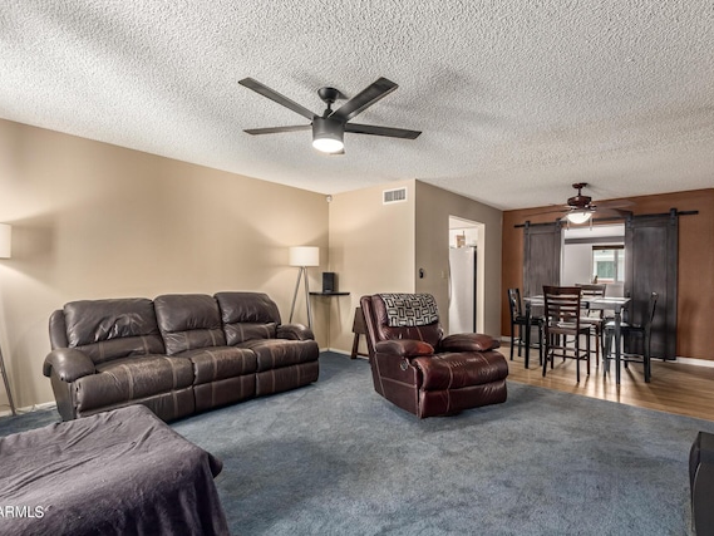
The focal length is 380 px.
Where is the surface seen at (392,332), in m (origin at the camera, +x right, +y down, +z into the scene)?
(0.33, 0.61, 3.56)

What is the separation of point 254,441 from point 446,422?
146 cm

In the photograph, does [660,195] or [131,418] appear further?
[660,195]

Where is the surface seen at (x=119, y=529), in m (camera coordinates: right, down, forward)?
(-0.79, 0.87, 1.25)

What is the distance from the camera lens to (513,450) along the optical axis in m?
2.50

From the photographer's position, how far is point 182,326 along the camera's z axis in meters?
3.65

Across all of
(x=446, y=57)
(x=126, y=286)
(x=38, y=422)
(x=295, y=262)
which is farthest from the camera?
(x=295, y=262)

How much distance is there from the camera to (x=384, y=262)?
5.18 meters

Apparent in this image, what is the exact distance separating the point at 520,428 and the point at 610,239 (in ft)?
26.7

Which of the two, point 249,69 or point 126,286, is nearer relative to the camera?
point 249,69

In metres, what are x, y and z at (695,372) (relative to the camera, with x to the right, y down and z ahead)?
(4.19, 1.29, 4.65)

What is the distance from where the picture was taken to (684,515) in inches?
71.4

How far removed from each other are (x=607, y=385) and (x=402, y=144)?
3288mm

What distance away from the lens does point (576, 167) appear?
13.9 feet

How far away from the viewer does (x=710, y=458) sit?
5.09 feet

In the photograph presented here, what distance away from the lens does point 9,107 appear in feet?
9.47

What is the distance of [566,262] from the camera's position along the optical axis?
388 inches

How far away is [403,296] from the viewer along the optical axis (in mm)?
3800

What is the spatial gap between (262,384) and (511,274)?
4999 millimetres

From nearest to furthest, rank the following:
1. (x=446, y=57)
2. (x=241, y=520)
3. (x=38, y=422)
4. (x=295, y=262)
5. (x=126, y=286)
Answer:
(x=241, y=520) < (x=446, y=57) < (x=38, y=422) < (x=126, y=286) < (x=295, y=262)

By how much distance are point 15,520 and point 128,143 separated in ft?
11.3

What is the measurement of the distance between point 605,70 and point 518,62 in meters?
0.55
